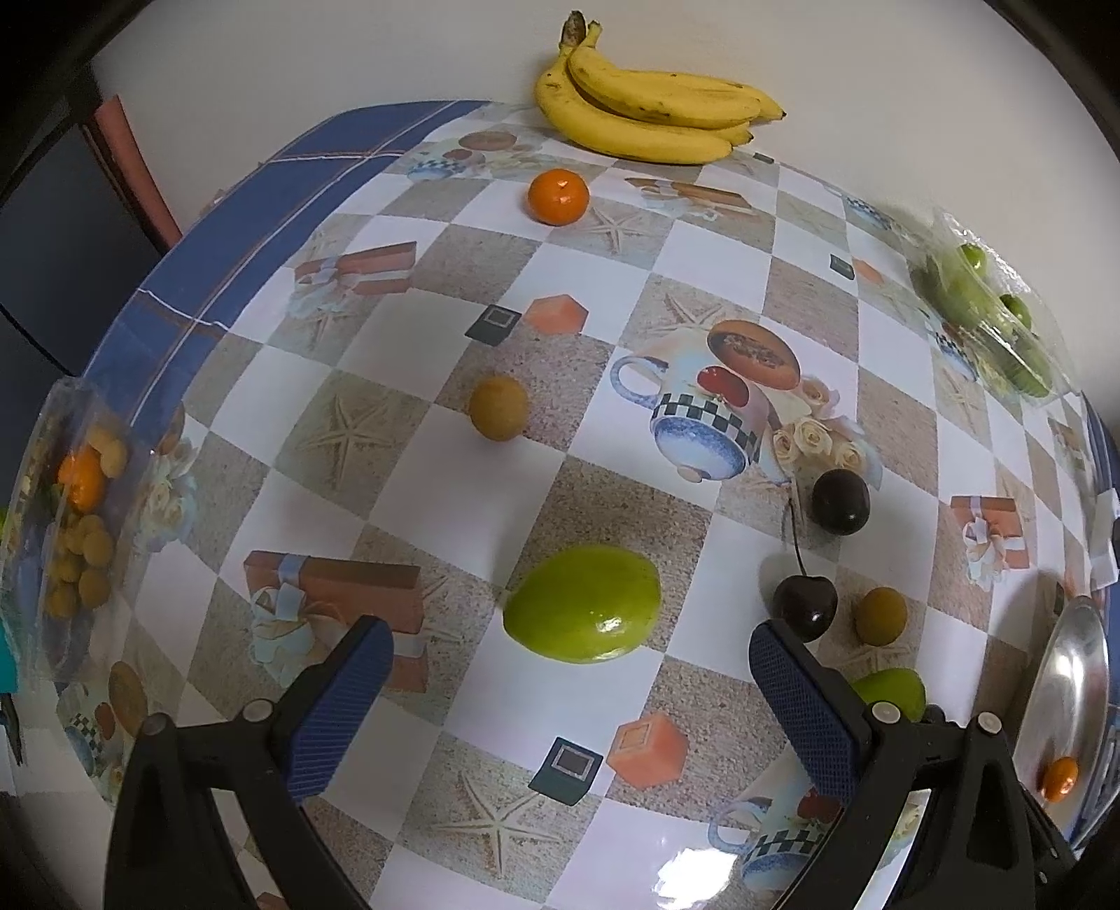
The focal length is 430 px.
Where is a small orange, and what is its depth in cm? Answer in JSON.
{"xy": [558, 194], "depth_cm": 20.4}
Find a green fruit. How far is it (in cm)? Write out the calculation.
Pixel: (589, 605)
Edge pixels: (507, 604), (659, 604)
Apparent size = 659 - 507 = 152 px
Real size ≈ 4.9 cm
Depth = focal length × real size / apparent size = 430 × 4.9 / 152 = 13.9 cm
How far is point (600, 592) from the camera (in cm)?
12.8
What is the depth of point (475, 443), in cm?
18.0
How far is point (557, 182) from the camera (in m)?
0.201
